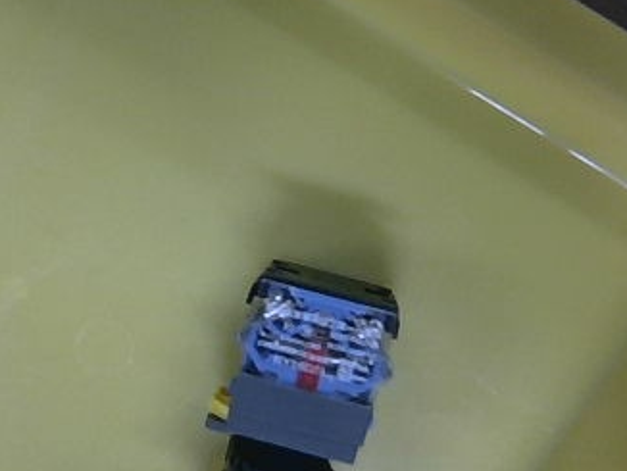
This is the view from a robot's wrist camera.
Depth to the spot at pixel (412,139), please. Use cm. Leave out the unit. 26
The spot at pixel (302,450) and the spot at pixel (520,387): distance, in cm? Leave out the unit. 7
Along the viewing direction, how far away is the spot at pixel (520,387), in cm? Leave out the unit. 27
I want to know how far the spot at pixel (329,97) is from the camera. Use cm. Leave out the unit. 26
Estimate the distance from the camera to the spot at pixel (431,420). Use cm. Leave out the unit. 27
distance from camera to the spot at pixel (302,450), in cm? Leave out the unit. 24
I want to know how far the spot at pixel (412,139) is from the spot at pixel (343,425). Use cm. Leave out the unit. 8
Can you tell how far the spot at pixel (343,425) is from the camera, in cm? Leave out the unit. 24
